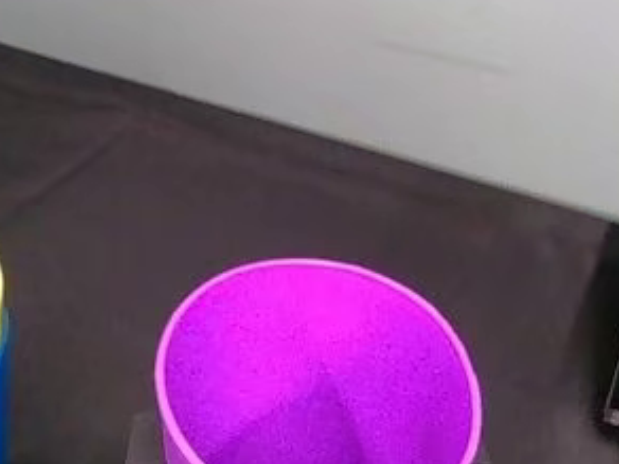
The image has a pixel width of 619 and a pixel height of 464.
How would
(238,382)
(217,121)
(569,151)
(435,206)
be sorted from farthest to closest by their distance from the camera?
(569,151), (217,121), (435,206), (238,382)

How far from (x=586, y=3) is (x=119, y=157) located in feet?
1.237

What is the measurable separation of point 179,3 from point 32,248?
18.49 inches

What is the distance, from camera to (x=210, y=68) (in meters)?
0.790

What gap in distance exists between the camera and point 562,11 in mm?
622

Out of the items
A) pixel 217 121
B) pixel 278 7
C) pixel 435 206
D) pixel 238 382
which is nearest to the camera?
pixel 238 382

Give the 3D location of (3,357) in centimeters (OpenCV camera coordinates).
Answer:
(-7.0, 2.9, 18.9)

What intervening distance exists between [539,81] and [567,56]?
29mm

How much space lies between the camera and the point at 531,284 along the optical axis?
36.4cm

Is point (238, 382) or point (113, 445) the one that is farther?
point (113, 445)

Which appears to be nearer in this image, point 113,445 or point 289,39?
point 113,445

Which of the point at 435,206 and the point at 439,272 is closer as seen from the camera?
the point at 439,272

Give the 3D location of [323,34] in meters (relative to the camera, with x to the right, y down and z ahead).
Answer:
(0.011, -0.171, 0.718)

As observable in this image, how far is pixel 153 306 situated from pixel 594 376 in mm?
169

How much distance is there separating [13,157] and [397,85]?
382mm

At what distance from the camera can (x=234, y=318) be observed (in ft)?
0.559

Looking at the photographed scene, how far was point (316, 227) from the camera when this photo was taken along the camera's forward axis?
0.384 metres

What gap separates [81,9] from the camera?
0.823m

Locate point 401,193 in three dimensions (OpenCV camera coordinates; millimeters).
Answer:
(45, -19, 414)

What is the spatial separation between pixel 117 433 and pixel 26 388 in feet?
0.128

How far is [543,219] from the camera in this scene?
406 mm

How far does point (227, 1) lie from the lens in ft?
2.438

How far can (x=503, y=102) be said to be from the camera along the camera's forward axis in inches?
26.67
